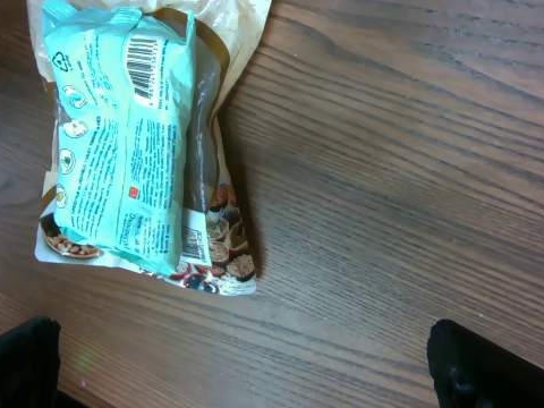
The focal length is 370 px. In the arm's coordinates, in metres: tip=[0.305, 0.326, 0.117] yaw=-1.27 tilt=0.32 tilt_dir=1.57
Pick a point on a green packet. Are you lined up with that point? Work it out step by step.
Green packet: pixel (121, 58)
Spot straight below the gripper: (321, 195)
Offset right in the image ≈ -0.081 m
Offset up in the image ≈ 0.071 m
Image right, in the arm's axes = (cos(yaw), sin(yaw)) = (cos(-1.27), sin(-1.27)) = (0.296, -0.955)
Image up, in the arm's axes = (-sin(yaw), cos(yaw)) = (0.955, 0.296)
Move = offset right × image right + offset up × image up = -0.081 × (0.296, -0.955) + 0.071 × (0.955, 0.296) = (0.044, 0.098) m
Target = tip + move = (0.305, 0.326) + (0.044, 0.098) = (0.349, 0.424) m
Length of the move = √(0.044² + 0.098²) = 0.107 m
Lined up (within 0.02 m)? 0.107 ≥ 0.02, so no
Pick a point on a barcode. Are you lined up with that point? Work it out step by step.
Barcode: pixel (144, 47)
Spot straight below the gripper: (321, 195)
Offset right in the image ≈ -0.069 m
Offset up in the image ≈ 0.076 m
Image right, in the arm's axes = (cos(yaw), sin(yaw)) = (cos(-1.27), sin(-1.27)) = (0.296, -0.955)
Image up, in the arm's axes = (-sin(yaw), cos(yaw)) = (0.955, 0.296)
Move = offset right × image right + offset up × image up = -0.069 × (0.296, -0.955) + 0.076 × (0.955, 0.296) = (0.052, 0.088) m
Target = tip + move = (0.305, 0.326) + (0.052, 0.088) = (0.357, 0.414) m
Length of the move = √(0.052² + 0.088²) = 0.102 m
Lined up (within 0.02 m)? 0.102 ≥ 0.02, so no
